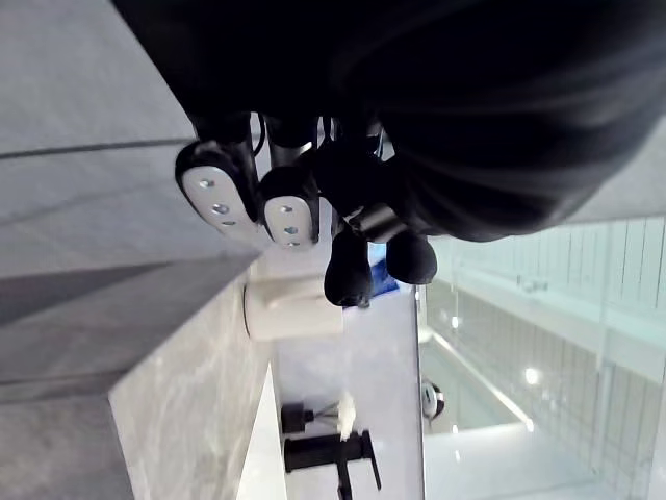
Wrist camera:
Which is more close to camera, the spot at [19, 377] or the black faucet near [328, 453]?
the spot at [19, 377]
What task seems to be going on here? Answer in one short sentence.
A black gripper seems to be reaching toward items at a bathroom sink.
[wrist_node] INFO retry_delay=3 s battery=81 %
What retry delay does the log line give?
3 s
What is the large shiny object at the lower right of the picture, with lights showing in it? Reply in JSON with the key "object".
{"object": "mirror"}
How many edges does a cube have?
12 edges
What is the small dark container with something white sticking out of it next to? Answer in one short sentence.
It is next to a black faucet.
